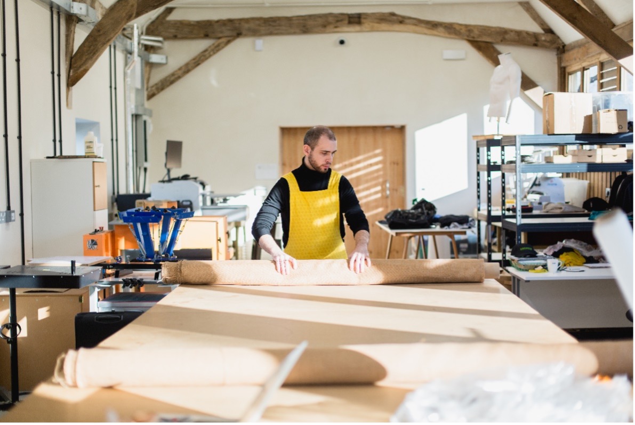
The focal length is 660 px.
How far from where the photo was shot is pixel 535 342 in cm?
155

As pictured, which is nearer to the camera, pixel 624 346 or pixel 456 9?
pixel 624 346

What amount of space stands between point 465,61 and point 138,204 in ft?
15.9

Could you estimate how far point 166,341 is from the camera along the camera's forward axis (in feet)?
5.30

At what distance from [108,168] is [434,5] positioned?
459 cm

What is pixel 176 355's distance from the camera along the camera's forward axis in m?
1.34

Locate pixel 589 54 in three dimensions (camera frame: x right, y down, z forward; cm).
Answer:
(317, -184, 772)

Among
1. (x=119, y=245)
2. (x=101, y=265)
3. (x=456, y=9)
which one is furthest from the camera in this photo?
(x=456, y=9)

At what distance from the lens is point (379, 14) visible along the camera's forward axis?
8.52 metres

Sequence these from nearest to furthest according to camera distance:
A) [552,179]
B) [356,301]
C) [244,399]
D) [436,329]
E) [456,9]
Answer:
[244,399], [436,329], [356,301], [552,179], [456,9]

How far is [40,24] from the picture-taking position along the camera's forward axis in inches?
228

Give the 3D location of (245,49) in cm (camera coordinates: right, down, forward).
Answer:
(-95, -214, 873)

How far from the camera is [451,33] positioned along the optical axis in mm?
8531

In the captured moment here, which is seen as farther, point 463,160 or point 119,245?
point 463,160

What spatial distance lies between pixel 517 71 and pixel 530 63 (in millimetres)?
4077

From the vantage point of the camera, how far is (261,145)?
8.77 metres

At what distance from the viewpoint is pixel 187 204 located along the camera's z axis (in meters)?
6.18

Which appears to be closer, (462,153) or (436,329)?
(436,329)

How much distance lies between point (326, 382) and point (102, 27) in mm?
5720

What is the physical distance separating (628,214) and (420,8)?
15.6 feet

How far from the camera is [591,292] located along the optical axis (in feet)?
15.1

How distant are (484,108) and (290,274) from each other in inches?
270

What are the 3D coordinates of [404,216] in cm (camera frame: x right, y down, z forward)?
(83, 4, 630)
